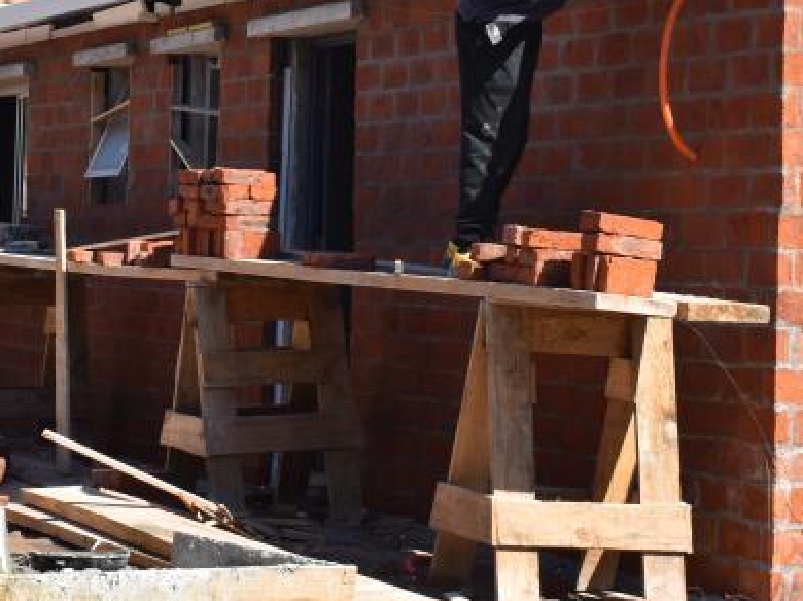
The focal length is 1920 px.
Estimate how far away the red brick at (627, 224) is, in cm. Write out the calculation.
Edges: (580, 220), (664, 229)
Physical size ≈ 31.8 cm
Size in pixels = sqrt((664 - 580)^2 + (229 - 220)^2) = 84 px
Depth = focal length * physical size / size in pixels = 1920 * 31.8 / 84 = 726.9 cm
